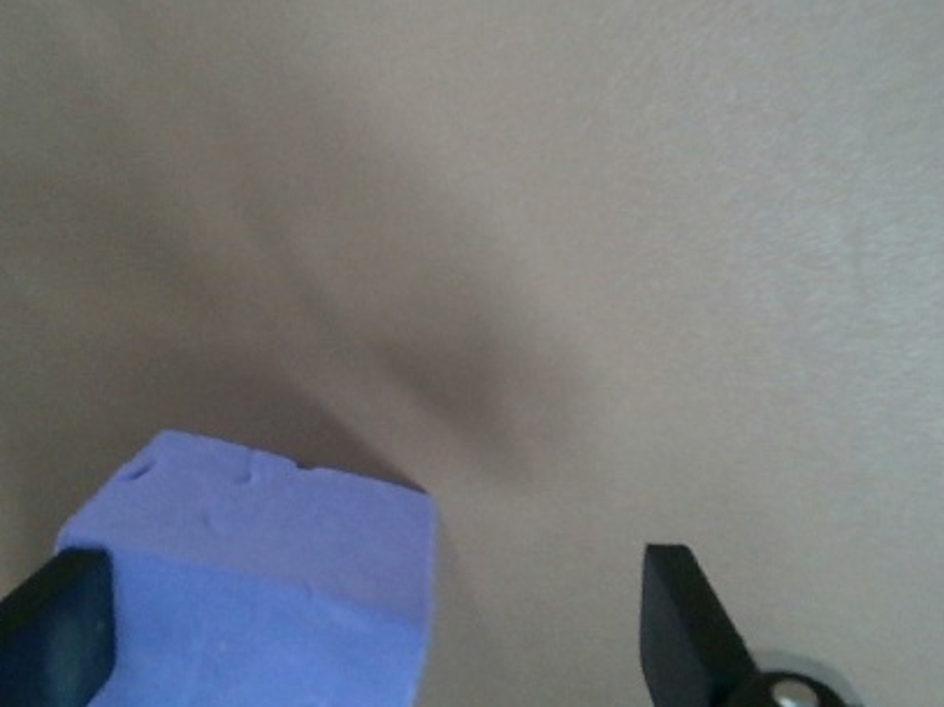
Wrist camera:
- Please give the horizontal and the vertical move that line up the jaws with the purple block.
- The move is 1.6 cm to the left and 1.1 cm up.
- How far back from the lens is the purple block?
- The purple block sits about 14.3 cm away.
